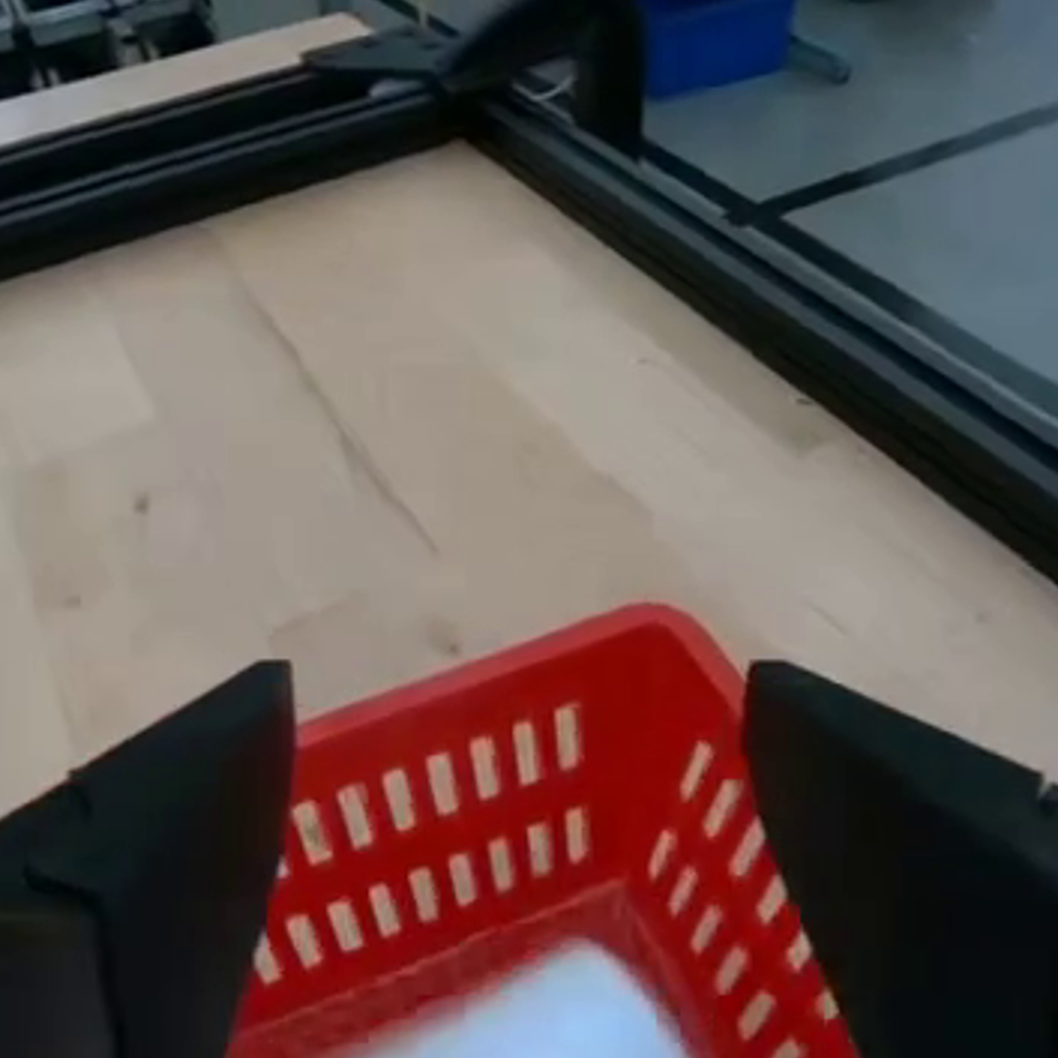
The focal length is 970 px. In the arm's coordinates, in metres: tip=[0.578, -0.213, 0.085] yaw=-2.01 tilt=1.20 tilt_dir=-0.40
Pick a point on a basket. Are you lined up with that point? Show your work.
Basket: at (493, 798)
Where the gripper would land if it went straight down: (532, 975)
Error right in the image ≈ -0.003 m
Error up in the image ≈ 0.014 m
Image right, in the arm's axes = (cos(yaw), sin(yaw)) = (cos(-2.01), sin(-2.01)) = (-0.425, -0.905)
Image up, in the arm's axes = (-sin(yaw), cos(yaw)) = (0.905, -0.425)
Move = error right × image right + error up × image up = -0.003 × (-0.425, -0.905) + 0.014 × (0.905, -0.425) = (0.014, -0.003) m
Goal = tip + move = (0.578, -0.213) + (0.014, -0.003) = (0.592, -0.216) m
Length of the move = √(0.014² + (-0.003)²) = 0.014 m
Lined up (within 0.02 m)? 0.014 < 0.02, so yes
